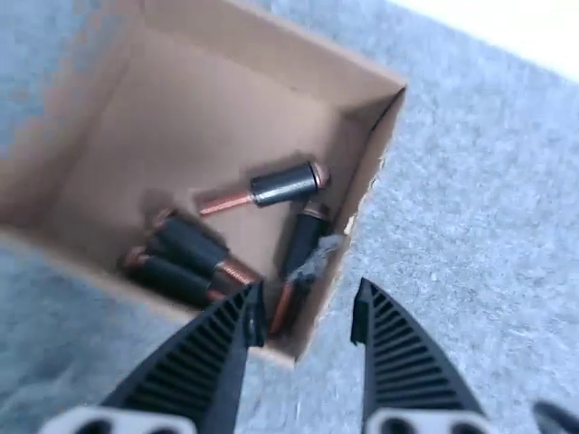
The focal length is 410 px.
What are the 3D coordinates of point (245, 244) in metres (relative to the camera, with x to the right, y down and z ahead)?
(-0.031, 0.015, 0.233)

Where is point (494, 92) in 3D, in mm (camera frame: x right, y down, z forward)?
(129, -83, 272)

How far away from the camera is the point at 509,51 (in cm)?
27.9

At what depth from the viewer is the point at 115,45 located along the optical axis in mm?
217

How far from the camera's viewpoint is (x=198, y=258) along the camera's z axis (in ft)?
0.704

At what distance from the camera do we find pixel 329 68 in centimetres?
21.5

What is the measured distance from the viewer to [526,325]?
245 mm

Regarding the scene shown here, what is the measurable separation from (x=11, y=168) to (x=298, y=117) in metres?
0.150

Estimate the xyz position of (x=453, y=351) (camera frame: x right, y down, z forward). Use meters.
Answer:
(0.089, 0.078, 0.237)

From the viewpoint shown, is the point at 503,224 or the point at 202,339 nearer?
the point at 202,339

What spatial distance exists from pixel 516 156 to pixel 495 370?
13.4 cm

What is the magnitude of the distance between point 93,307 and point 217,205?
8.5 cm

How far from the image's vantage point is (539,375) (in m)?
0.241

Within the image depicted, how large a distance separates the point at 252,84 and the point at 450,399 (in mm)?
214

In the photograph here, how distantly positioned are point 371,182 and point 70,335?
175 mm

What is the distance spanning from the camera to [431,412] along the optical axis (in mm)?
76

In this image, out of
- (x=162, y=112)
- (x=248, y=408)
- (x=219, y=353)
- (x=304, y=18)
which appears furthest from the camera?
(x=304, y=18)

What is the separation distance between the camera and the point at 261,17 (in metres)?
0.201

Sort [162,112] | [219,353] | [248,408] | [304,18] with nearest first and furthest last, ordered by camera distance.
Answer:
[219,353], [248,408], [162,112], [304,18]

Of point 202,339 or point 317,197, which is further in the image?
point 317,197

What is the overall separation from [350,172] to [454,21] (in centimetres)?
13.0

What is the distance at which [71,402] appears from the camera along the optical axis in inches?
8.24

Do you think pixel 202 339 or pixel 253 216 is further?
pixel 253 216
